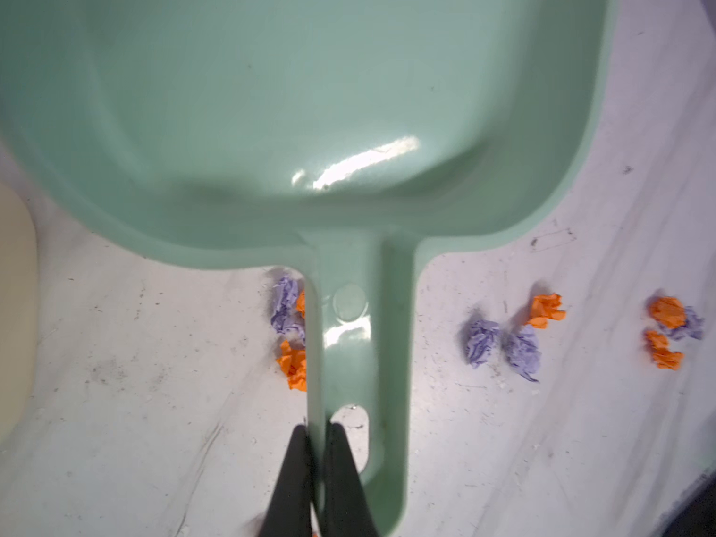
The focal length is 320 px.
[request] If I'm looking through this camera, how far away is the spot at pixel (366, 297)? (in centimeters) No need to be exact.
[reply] 8 cm
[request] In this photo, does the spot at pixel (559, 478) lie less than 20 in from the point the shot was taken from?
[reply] yep
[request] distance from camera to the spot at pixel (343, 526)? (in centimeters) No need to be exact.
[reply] 6 cm
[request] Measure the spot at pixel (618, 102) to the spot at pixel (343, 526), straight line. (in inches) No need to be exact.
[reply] 18 in
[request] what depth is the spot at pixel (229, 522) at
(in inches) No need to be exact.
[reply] 9 in
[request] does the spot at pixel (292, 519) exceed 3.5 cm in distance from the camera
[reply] yep
